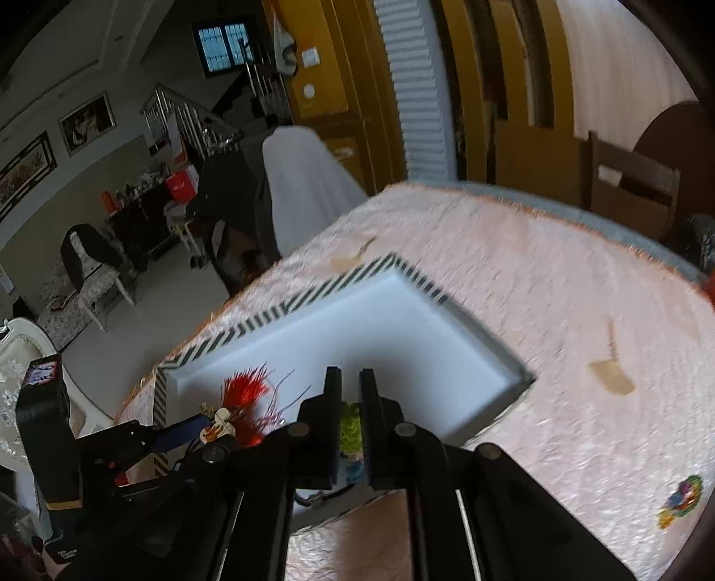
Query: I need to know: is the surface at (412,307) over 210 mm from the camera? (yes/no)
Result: Yes.
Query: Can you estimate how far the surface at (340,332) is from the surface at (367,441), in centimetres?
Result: Approximately 22.7 cm.
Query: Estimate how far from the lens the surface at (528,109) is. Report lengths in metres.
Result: Depth: 0.592 m.
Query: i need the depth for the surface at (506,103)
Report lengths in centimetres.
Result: Estimated at 63.6 cm.
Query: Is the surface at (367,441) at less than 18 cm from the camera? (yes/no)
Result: Yes.
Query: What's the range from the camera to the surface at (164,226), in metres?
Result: It's 2.665 m away.
